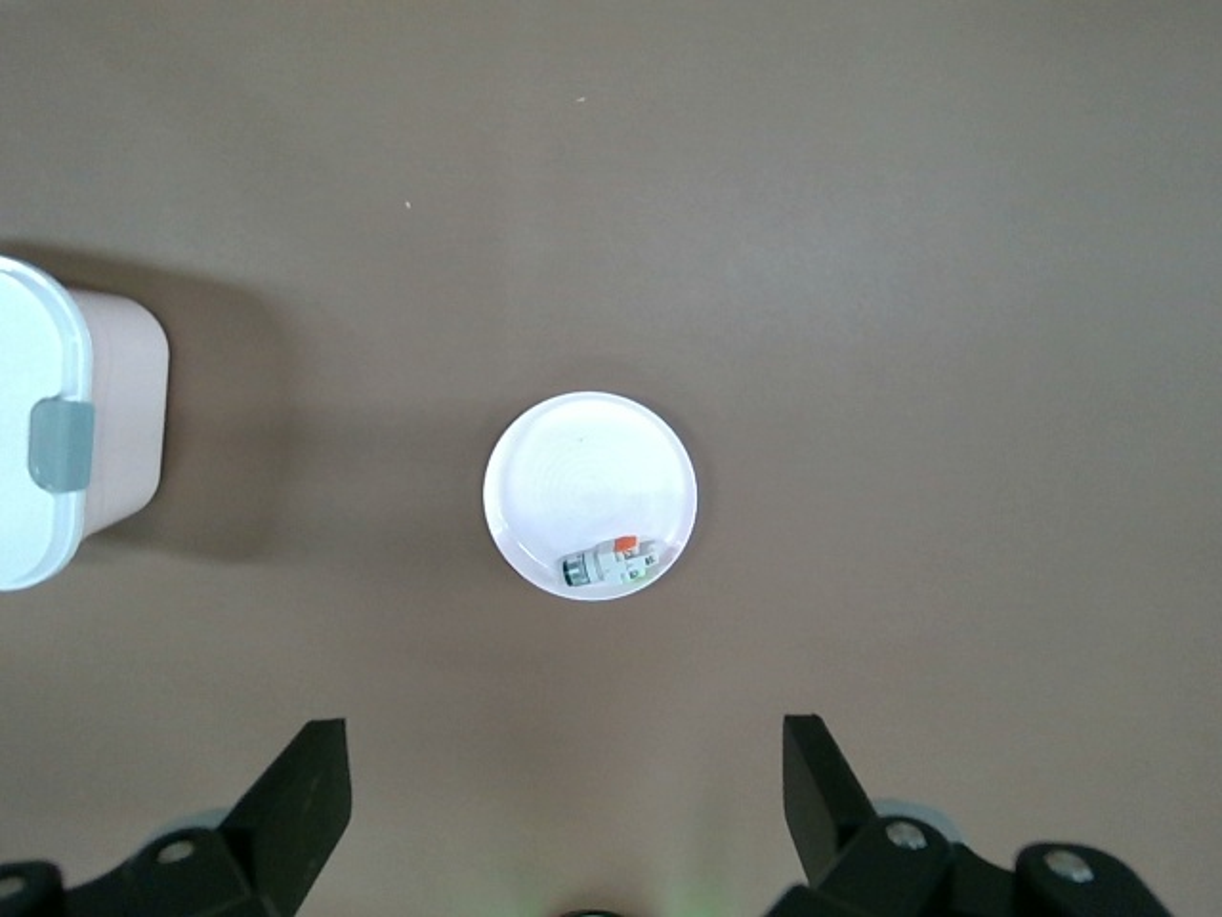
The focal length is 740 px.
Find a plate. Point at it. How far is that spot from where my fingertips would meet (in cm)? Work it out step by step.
Where the fingertips would meet: pixel (566, 730), depth ≈ 16.4 cm
Plate: pixel (587, 469), depth ≈ 65.0 cm
Ahead = object depth - fingertip depth = 65.0 - 16.4 = 48.6 cm
Right of the fingertips ≈ -1.4 cm
Down from the fingertips ≈ -5.3 cm
Total distance = √(ahead² + right² + down²) = √(48.6² + (-1.4)² + (-5.3)²) = 48.9 cm
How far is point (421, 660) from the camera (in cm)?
69.1
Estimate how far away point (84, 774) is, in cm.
72.9
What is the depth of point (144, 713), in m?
0.714
